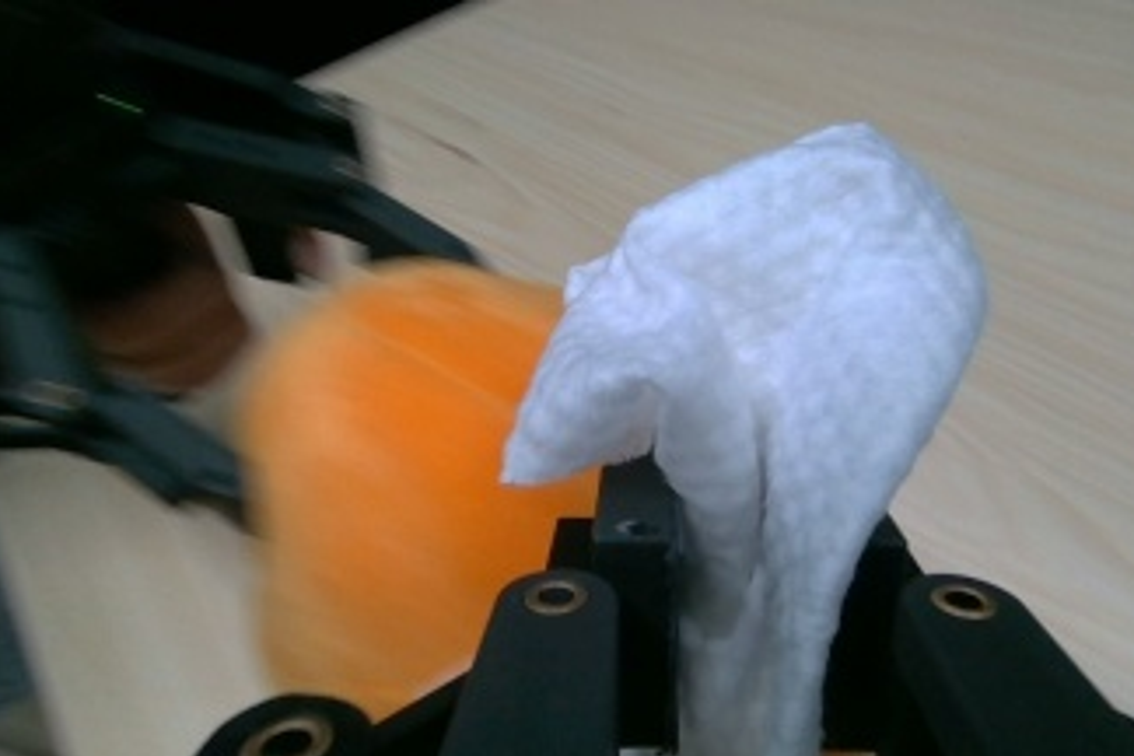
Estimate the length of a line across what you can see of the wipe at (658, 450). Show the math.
True span ≈ 4.3 cm
Opposite edges: (522, 403), (872, 525)
Apparent span = √((872 − 522)² + (525 − 403)²) = 371 px
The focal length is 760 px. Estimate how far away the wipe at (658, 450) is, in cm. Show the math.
Depth = focal length × true span ÷ apparent span = 760 × 4.3 ÷ 371 = 8.8 cm
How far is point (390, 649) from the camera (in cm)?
9.8
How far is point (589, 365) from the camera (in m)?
0.085
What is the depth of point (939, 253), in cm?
7.9
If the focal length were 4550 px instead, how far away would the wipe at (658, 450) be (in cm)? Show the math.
Depth = focal length × true span ÷ apparent span = 4550 × 4.3 ÷ 371 = 52.7 cm
